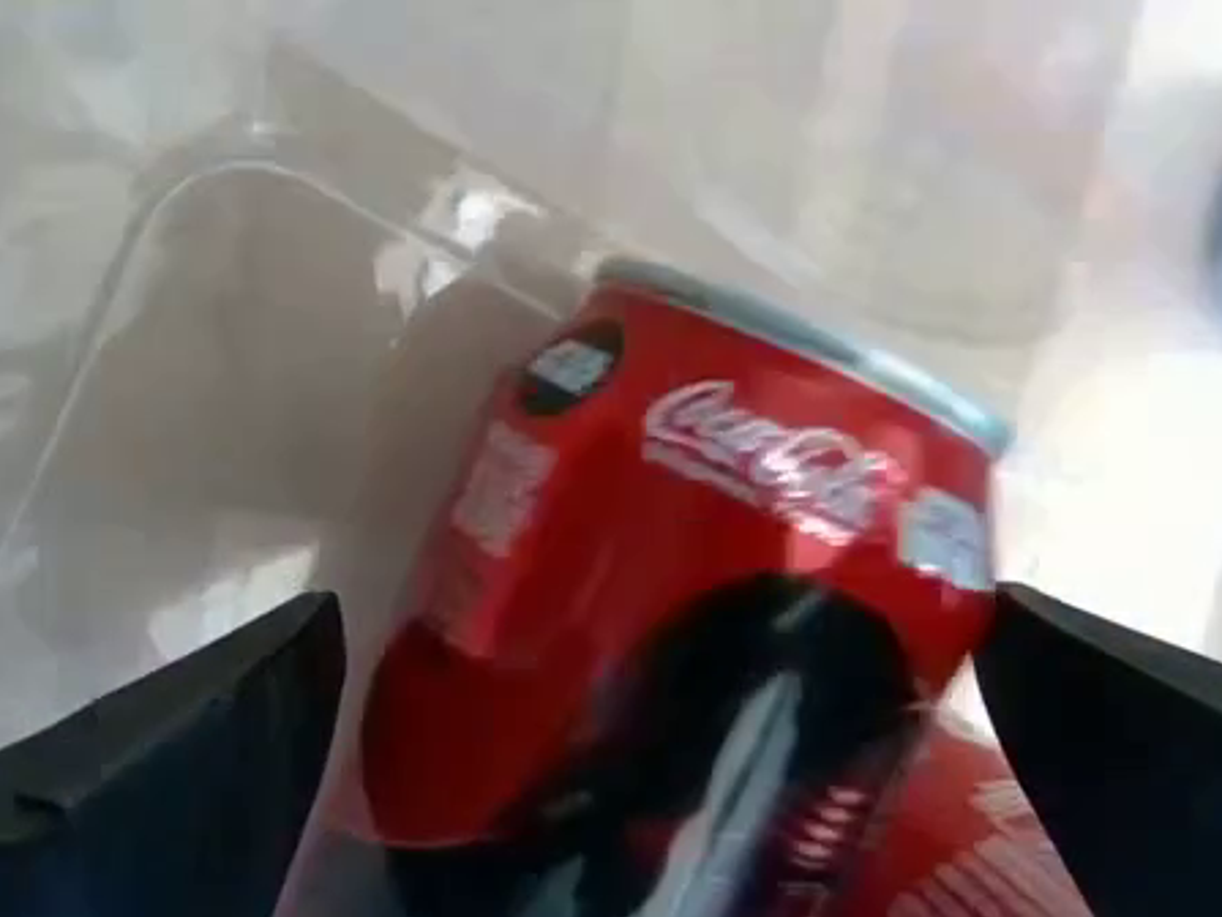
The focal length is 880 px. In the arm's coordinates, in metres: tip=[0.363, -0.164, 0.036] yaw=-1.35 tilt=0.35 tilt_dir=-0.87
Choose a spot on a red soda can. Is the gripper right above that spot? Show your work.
Red soda can: at (675, 653)
Going straight down, the gripper lands at: (665, 643)
Offset right in the image ≈ -0.010 m
Offset up in the image ≈ 0.008 m
Image right, in the arm's axes = (cos(yaw), sin(yaw)) = (cos(-1.35), sin(-1.35)) = (0.219, -0.976)
Image up, in the arm's axes = (-sin(yaw), cos(yaw)) = (0.976, 0.219)
Move = offset right * image right + offset up * image up = -0.010 * (0.219, -0.976) + 0.008 * (0.976, 0.219) = (0.006, 0.012) m
New position = tip + move = (0.363, -0.164) + (0.006, 0.012) = (0.369, -0.152) m
Length of the move = sqrt(0.006^2 + 0.012^2) = 0.013 m
Lined up (within 0.02 m)? 0.013 < 0.02, so yes
